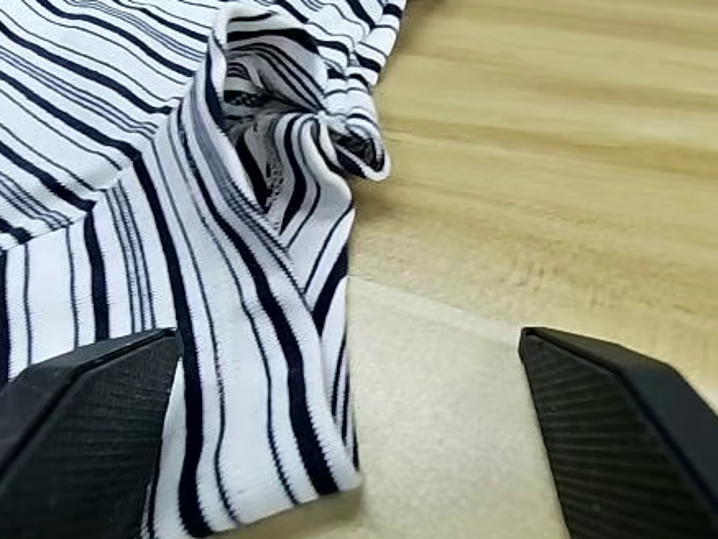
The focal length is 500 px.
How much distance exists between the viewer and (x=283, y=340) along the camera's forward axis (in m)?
0.100

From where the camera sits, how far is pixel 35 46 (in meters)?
0.185

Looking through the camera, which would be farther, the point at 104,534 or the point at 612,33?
the point at 612,33

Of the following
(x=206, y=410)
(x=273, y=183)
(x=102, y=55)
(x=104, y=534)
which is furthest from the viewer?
(x=102, y=55)

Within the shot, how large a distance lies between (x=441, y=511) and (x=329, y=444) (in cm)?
2.2

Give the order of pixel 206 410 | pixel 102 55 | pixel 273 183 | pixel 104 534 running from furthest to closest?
pixel 102 55
pixel 273 183
pixel 206 410
pixel 104 534

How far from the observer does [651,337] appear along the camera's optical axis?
0.096 metres

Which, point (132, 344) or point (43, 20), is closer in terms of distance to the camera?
point (132, 344)

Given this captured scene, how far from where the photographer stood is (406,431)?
0.298 feet

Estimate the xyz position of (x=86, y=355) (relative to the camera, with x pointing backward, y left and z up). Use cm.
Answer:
(-7.4, 4.1, -1.3)

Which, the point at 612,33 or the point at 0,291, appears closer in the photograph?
the point at 0,291

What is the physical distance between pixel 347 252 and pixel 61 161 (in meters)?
0.089

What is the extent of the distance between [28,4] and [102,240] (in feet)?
0.461

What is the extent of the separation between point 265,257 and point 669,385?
75 mm

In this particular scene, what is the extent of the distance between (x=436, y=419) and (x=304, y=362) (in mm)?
27

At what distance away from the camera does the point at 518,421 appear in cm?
8.9

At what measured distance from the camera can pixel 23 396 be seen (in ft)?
0.206

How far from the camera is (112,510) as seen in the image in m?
0.072

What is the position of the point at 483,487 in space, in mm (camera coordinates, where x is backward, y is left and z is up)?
(-83, -21, -37)

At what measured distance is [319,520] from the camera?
8.4cm

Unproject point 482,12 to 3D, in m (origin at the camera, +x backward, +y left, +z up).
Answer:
(-0.165, -0.039, 0.081)

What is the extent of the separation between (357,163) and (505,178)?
0.038 meters

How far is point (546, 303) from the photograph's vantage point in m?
0.104
